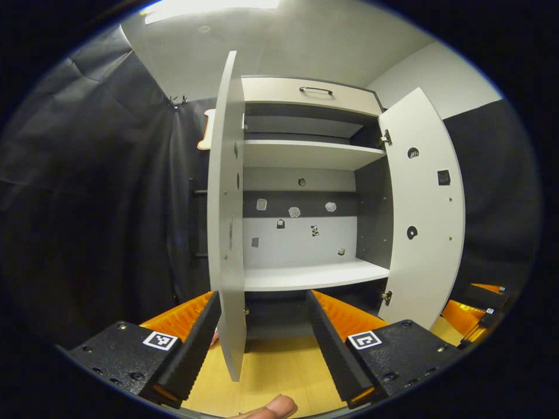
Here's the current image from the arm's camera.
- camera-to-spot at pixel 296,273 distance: 22.4 in
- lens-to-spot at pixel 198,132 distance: 31.8 in
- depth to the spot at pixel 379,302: 19.3 in
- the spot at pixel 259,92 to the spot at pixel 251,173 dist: 13.6 in
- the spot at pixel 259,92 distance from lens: 17.5 in
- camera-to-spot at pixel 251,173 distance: 27.3 in
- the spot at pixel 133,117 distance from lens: 17.4 in
